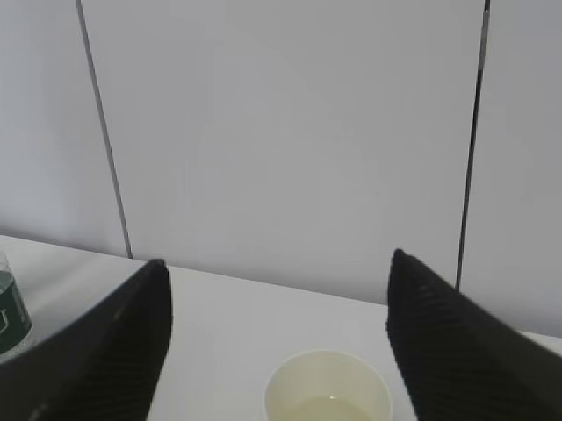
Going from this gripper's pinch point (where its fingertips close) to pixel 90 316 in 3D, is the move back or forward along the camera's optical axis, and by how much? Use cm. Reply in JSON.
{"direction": "back", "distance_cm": 3.2}

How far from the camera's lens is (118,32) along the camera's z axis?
461 millimetres

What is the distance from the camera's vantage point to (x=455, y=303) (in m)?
0.092

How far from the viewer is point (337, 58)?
1.270 feet

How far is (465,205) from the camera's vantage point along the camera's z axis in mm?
396

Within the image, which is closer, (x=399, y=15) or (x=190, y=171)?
(x=399, y=15)

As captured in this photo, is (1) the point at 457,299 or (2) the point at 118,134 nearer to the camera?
(1) the point at 457,299

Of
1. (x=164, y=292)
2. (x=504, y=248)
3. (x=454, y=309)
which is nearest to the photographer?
(x=454, y=309)

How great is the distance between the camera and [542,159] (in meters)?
0.359

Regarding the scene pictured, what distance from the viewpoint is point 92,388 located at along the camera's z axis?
0.245 ft

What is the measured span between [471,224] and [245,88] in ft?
0.828

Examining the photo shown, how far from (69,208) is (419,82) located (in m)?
0.483

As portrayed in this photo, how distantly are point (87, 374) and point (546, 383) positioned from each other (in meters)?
0.072

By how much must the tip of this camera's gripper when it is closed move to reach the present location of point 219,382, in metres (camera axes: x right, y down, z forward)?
(-0.053, 0.136, 0.251)

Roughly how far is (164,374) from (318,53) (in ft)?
1.048

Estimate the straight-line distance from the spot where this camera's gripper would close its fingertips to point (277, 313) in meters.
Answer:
0.345

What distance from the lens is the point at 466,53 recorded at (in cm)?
34.8

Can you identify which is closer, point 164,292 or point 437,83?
point 164,292

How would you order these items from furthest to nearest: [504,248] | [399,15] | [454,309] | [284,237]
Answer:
1. [284,237]
2. [504,248]
3. [399,15]
4. [454,309]

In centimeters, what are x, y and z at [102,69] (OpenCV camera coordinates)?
(-20.3, -14.1, 48.8)

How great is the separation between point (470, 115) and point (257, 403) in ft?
0.972

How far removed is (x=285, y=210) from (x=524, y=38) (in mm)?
266

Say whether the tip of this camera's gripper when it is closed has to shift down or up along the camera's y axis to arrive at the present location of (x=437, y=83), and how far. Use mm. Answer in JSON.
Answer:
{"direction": "up", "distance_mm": 119}

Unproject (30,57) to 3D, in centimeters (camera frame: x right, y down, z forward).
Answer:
(-30.3, -16.4, 52.0)

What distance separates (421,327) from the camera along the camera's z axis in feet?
0.320

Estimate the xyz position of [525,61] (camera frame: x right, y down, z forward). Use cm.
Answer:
(18.8, -10.3, 33.7)

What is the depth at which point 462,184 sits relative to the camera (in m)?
0.389
